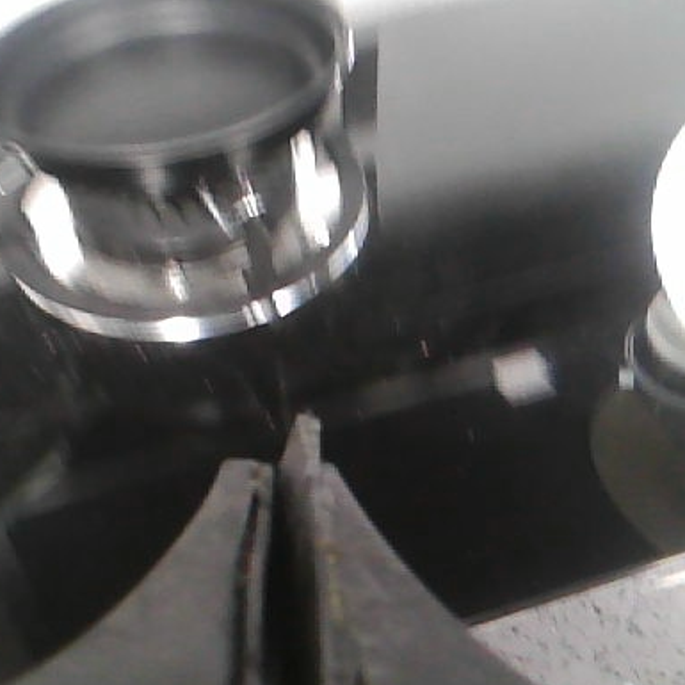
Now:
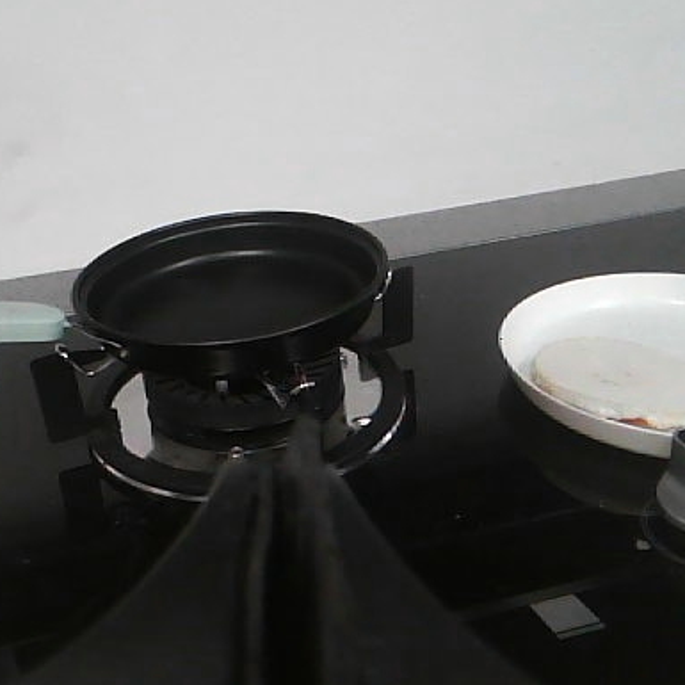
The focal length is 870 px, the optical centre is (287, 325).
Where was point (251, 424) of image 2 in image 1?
[191, 244]
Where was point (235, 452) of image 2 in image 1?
[174, 275]
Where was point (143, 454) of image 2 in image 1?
[69, 280]
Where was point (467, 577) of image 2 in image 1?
[433, 418]
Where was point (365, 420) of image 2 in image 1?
[321, 230]
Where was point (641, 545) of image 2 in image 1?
[623, 376]
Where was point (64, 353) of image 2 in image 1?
out of view
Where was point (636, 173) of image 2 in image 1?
out of view
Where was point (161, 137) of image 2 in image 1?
out of view
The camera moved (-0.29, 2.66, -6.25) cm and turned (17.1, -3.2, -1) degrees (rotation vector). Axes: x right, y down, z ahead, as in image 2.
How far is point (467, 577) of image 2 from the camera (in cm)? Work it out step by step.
In image 1: (433, 418)
Lens distortion: small
Corrected for the turn = (433, 418) rotated by (-17.1, 3.2, 1) degrees = (494, 704)
Parallax in y = 704 - 577 = 127 px
Pixels from centre = 704 - 325 = 379 px
Depth = (focal length * move down - pixels from centre * move ahead) / parallax = (870 * 2.66 - 379 * (-6.25)) / 127 = (2314.2 - (-2368.75)) / 127 = 4682.95 / 127 = 36.9 cm
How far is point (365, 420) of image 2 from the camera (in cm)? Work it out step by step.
In image 1: (321, 230)
Lens distortion: small
Corrected for the turn = (321, 230) rotated by (-17.1, 3.2, 1) degrees = (370, 493)
Parallax in y = 493 - 420 = 73 px
Pixels from centre = 493 - 325 = 168 px
Depth = (focal length * move down - pixels from centre * move ahead) / parallax = (870 * 2.66 - 168 * (-6.25)) / 73 = (2314.2 - (-1050)) / 73 = 3364.2 / 73 = 46.1 cm
